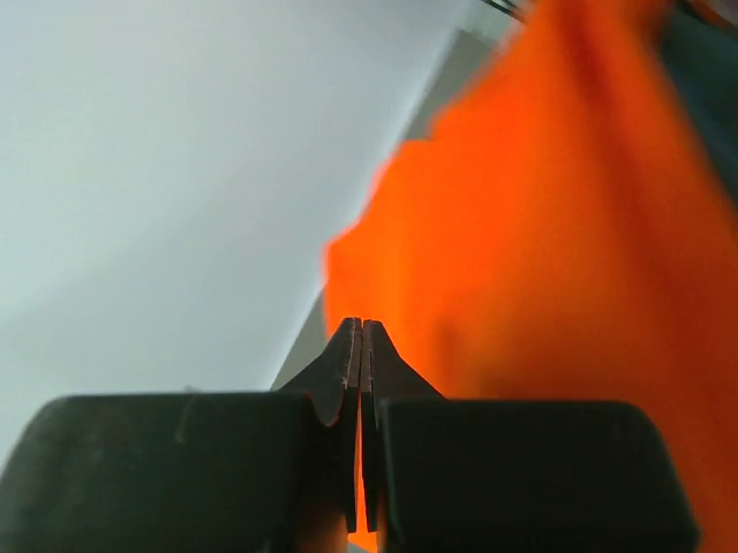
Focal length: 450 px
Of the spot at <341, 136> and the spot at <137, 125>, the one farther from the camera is the spot at <341, 136>.
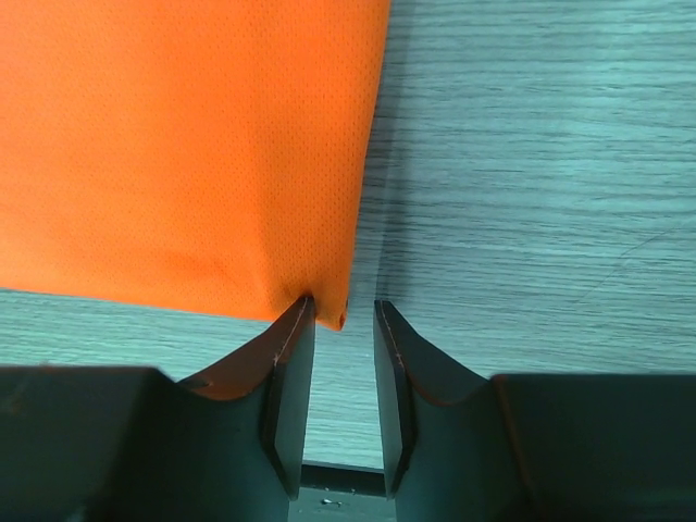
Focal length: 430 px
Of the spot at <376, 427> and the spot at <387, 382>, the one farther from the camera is the spot at <376, 427>.
